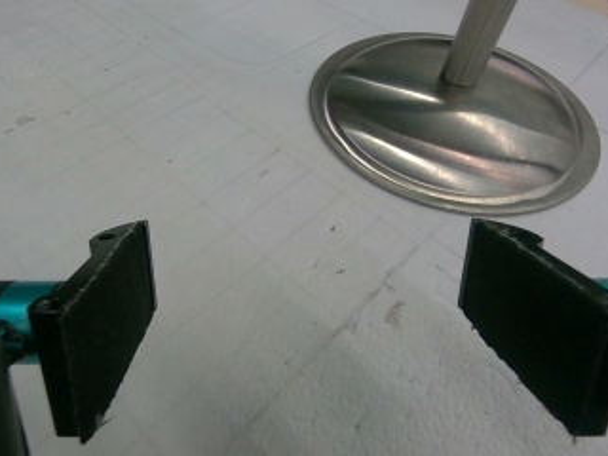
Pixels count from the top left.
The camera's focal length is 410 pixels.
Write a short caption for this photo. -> Open gripper near a metal stand
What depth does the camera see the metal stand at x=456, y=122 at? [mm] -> about 210 millimeters
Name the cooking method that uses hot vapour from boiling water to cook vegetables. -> Steaming
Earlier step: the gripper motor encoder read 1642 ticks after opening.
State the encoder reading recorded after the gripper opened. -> 1642 ticks
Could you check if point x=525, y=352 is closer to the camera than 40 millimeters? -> no
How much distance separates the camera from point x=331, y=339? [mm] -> about 142 millimeters
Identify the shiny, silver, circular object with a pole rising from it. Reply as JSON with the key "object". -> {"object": "round metal stand base"}
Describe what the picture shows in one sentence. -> Two black gripper fingers are held open above a scuffed white surface, with a round, shiny metal base and its pole behind them.
